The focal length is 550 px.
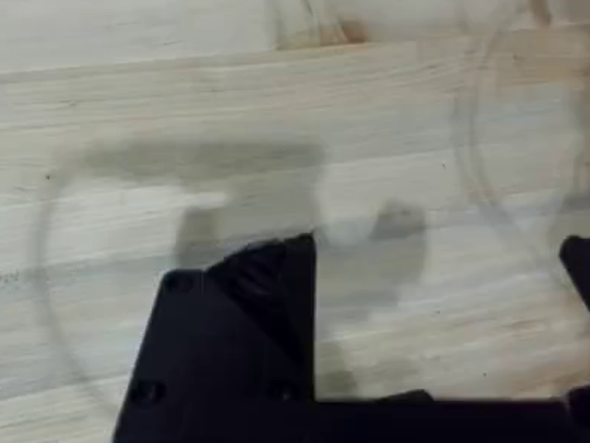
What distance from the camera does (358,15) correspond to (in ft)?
1.401

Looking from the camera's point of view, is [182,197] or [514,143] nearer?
[182,197]

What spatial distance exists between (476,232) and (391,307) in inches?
3.80

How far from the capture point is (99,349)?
41.4 cm

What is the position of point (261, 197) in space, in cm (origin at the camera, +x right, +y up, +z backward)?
(-2.5, 1.9, -42.5)

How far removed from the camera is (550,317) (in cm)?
47.2

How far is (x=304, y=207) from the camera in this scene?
1.415 ft

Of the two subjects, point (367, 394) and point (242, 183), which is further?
point (367, 394)

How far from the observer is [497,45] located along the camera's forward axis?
1.469 ft

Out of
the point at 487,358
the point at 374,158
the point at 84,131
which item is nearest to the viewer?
the point at 84,131

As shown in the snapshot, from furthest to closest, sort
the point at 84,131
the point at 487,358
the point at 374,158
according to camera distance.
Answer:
the point at 487,358 → the point at 374,158 → the point at 84,131

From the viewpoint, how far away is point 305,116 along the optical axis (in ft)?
1.398

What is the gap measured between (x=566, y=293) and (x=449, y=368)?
0.125m

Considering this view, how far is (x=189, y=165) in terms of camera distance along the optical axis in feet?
1.361

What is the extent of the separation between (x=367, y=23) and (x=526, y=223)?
0.215 meters

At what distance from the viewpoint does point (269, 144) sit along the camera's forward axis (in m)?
0.423

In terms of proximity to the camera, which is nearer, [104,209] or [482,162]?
[104,209]

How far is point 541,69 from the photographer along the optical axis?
455 mm

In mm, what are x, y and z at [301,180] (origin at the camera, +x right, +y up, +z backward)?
(5, 32, -429)

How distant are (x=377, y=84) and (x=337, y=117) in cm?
4.3

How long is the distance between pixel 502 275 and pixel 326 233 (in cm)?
15.9

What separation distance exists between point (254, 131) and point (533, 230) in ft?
0.830

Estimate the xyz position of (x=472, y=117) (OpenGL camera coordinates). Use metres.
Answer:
(0.148, 0.086, -0.448)
